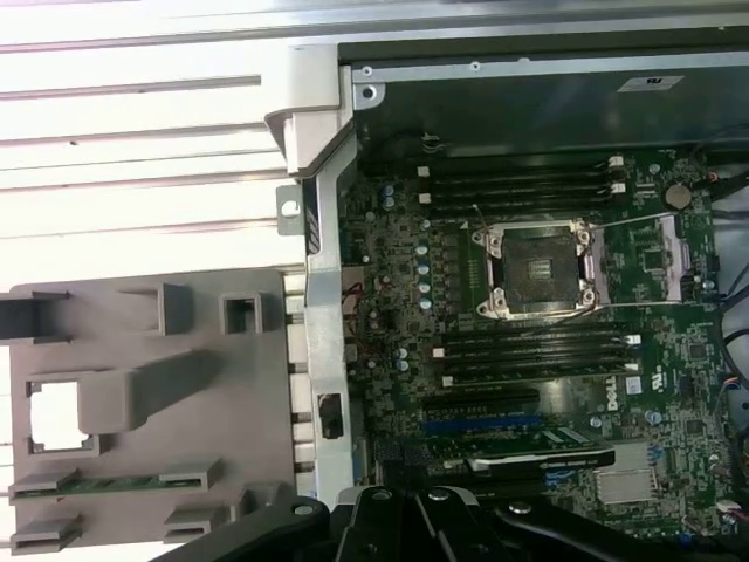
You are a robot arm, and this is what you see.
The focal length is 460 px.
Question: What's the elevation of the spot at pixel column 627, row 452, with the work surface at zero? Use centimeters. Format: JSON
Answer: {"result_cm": 1.6}

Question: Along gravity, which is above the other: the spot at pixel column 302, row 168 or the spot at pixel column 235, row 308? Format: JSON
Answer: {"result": "spot at pixel column 302, row 168"}

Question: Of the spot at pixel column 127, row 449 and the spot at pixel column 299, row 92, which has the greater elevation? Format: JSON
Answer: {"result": "spot at pixel column 299, row 92"}

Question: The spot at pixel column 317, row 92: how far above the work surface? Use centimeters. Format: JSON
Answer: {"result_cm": 16.7}

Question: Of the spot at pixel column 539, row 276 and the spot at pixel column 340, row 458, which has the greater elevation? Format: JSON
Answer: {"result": "spot at pixel column 340, row 458"}

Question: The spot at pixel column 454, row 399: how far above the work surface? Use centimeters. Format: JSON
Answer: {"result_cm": 1.5}

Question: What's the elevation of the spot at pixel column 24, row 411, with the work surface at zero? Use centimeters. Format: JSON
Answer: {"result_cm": 0.0}

